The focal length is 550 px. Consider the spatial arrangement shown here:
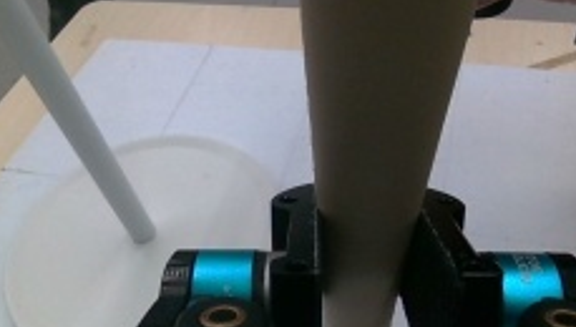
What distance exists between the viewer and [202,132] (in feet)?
1.606

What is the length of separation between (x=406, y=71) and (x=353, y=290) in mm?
45

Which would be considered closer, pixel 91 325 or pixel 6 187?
pixel 91 325

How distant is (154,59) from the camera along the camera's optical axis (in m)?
0.576

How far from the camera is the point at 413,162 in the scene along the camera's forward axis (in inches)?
3.02

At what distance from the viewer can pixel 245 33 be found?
603 mm

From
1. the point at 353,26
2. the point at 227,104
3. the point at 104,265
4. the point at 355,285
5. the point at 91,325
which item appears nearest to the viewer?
the point at 353,26

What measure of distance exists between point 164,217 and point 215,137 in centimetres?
9.7

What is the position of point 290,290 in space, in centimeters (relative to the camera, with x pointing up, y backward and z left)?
(-1.7, -7.4, 0.0)

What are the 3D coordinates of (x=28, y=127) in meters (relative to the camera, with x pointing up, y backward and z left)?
(0.034, -0.541, 0.250)

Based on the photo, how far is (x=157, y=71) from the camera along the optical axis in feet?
1.835

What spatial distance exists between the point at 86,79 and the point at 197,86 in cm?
12.1

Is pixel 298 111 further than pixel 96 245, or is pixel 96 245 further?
pixel 298 111

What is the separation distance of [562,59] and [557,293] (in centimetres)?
51.1

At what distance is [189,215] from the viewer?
0.415 metres

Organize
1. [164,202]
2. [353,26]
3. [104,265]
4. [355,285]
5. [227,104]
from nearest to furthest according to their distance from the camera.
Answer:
[353,26] → [355,285] → [104,265] → [164,202] → [227,104]

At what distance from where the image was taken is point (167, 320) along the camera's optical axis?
0.238 ft

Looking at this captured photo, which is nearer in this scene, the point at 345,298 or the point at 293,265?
the point at 293,265

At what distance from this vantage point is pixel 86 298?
37.7cm

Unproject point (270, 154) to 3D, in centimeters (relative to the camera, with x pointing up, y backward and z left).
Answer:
(0.7, -46.1, 1.4)

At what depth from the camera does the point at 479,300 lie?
2.69 inches

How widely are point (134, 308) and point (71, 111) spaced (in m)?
0.138

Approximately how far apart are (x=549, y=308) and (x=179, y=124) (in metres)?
0.456
